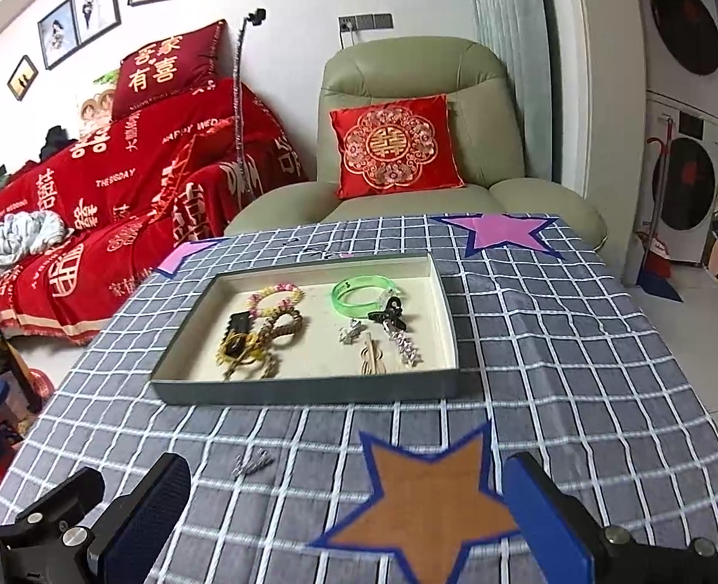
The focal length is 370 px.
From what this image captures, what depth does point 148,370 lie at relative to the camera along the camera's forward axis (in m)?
0.38

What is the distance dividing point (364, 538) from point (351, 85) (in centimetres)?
147.7

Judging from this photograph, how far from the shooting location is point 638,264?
1312mm

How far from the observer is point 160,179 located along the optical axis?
157.1 cm

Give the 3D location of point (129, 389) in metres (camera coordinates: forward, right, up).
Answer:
(0.355, -0.264, -0.103)

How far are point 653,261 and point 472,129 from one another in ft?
3.22

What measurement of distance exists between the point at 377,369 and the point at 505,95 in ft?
4.36

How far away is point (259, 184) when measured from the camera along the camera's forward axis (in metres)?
1.37

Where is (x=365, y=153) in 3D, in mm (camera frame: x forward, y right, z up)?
(1170, 22, 459)

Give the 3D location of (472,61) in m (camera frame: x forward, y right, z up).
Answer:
(1.200, 0.442, 0.917)

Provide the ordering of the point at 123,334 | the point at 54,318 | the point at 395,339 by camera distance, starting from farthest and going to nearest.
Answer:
the point at 54,318 → the point at 123,334 → the point at 395,339

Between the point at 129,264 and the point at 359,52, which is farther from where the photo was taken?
the point at 359,52

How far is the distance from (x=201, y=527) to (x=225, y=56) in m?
2.03

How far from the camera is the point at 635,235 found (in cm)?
126.5

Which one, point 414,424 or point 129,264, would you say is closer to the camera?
point 414,424

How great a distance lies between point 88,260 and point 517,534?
159.8 cm

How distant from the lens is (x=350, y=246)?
582mm

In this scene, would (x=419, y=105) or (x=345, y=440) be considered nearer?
(x=345, y=440)

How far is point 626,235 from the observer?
1.19 meters

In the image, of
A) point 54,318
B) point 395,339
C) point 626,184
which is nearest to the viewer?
point 395,339

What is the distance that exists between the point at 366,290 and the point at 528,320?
19.7 cm

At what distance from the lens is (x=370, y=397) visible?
0.992 feet

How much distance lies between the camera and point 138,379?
367 mm
